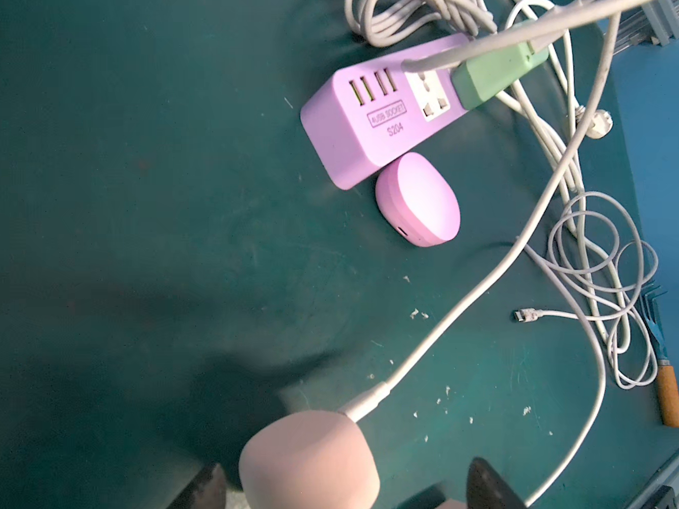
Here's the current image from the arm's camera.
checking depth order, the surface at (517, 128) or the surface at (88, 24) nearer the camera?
Should be the surface at (88, 24).
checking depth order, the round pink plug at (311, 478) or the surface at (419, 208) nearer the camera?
Should be the round pink plug at (311, 478).
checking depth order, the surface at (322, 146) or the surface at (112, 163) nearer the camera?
Should be the surface at (112, 163).
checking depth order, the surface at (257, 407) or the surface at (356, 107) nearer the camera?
Should be the surface at (257, 407).
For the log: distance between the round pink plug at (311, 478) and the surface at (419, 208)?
Around 0.139 m.
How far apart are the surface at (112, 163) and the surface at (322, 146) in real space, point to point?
Somewhere around 0.096 m.
